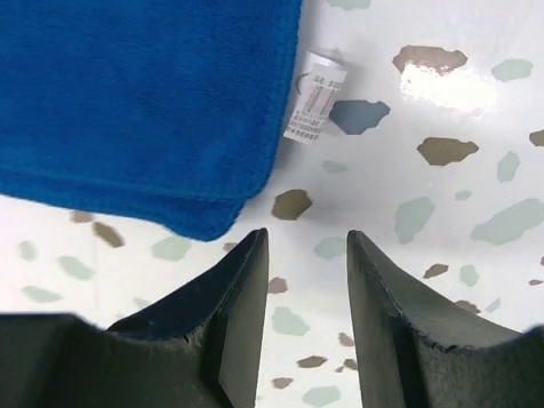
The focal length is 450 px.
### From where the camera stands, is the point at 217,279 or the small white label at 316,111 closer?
the point at 217,279

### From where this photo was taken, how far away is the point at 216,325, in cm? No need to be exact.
8 centimeters

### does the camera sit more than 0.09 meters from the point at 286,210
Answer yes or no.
yes

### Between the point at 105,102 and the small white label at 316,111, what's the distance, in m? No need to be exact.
0.07 meters

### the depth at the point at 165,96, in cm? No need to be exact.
14 centimeters

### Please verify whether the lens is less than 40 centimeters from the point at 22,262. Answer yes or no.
yes

